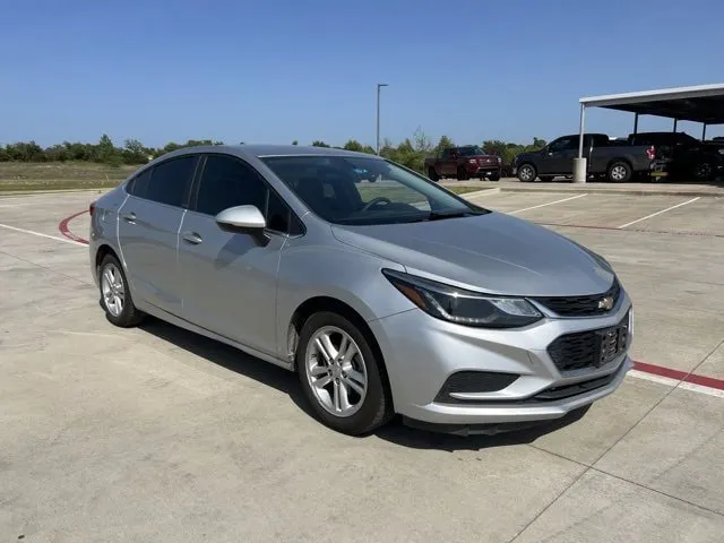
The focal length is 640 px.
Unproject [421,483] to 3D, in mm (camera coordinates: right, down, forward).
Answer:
(287, 1026, 3111)

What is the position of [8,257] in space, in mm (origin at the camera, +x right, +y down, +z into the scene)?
(-5204, -208, 9469)

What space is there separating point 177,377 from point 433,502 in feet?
7.45

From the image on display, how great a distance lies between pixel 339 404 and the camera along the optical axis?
11.9ft

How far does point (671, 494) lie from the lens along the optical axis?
3.01m

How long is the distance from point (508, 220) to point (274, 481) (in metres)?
2.40

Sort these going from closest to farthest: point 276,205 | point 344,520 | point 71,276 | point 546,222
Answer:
point 344,520, point 276,205, point 71,276, point 546,222

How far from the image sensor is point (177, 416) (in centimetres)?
387

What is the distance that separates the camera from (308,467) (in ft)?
10.7

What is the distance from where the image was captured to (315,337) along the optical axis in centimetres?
367

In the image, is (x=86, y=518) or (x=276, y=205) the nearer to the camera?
(x=86, y=518)

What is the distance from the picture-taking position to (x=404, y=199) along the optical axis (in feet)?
14.8

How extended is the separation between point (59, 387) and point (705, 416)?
413 cm

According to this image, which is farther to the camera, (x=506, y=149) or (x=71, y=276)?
(x=506, y=149)

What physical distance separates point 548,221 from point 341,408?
37.8 ft

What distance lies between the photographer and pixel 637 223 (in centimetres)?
1342

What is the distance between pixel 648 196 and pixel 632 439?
17.8 metres

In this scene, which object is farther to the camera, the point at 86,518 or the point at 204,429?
the point at 204,429

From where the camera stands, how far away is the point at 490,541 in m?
2.67

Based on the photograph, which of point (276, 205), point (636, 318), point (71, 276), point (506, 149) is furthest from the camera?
point (506, 149)

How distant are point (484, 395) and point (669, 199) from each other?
1768 cm

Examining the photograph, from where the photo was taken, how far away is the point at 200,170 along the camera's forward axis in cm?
480

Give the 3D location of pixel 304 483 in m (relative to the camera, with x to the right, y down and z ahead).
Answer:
(-0.28, 1.03, 3.11)
